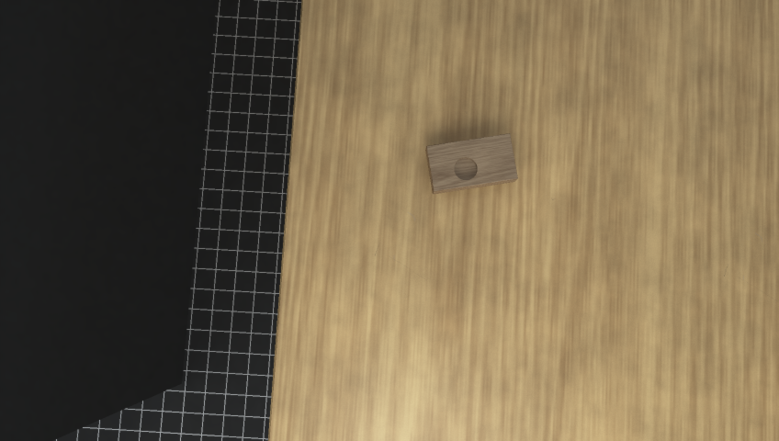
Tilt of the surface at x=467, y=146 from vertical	90°
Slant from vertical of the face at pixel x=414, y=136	90°
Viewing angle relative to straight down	6°
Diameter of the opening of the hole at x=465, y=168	2 cm
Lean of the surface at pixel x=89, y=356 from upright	0°
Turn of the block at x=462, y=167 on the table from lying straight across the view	9°
